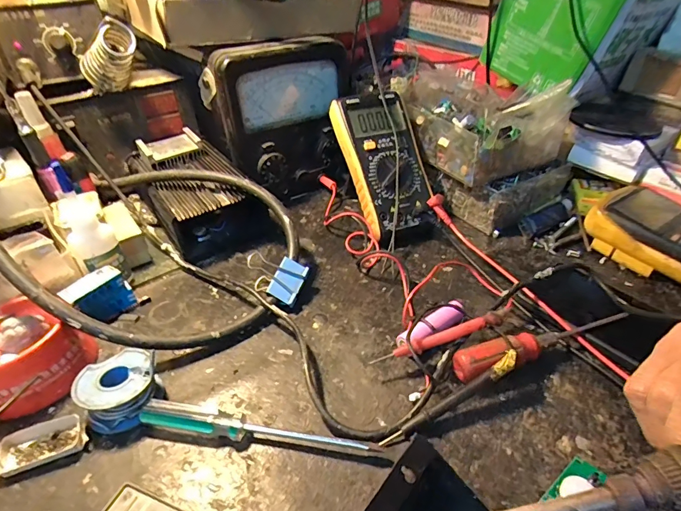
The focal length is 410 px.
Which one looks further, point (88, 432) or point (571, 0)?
point (571, 0)

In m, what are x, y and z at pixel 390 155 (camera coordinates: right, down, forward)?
(0.056, -0.112, 0.461)

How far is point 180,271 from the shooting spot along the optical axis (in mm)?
431

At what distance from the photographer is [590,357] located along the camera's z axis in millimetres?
316

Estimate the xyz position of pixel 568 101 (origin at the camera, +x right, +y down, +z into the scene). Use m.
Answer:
(0.242, -0.164, 0.435)

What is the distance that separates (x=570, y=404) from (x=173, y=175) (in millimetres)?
425

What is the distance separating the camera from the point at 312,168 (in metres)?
0.54

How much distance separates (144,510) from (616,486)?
24.0 centimetres

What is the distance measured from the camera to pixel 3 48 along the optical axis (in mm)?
451

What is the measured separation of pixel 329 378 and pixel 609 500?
19.9 centimetres

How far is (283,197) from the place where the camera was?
0.53 meters

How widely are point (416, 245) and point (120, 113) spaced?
40.4cm

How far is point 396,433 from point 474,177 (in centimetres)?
27.7

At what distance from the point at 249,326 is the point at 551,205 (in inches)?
14.74

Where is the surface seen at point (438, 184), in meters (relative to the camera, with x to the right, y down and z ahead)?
(0.121, -0.088, 0.506)

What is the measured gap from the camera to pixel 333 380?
31.1 centimetres

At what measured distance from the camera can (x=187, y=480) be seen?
25.1 cm

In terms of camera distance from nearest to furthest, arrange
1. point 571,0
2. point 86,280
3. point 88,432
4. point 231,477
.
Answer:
point 231,477
point 88,432
point 86,280
point 571,0

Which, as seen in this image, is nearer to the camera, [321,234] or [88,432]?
[88,432]

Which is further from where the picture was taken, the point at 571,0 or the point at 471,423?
the point at 571,0

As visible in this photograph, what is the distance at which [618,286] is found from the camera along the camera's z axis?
0.38m

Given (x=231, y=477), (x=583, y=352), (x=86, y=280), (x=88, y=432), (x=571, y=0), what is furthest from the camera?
(x=571, y=0)

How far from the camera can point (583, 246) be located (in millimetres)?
436
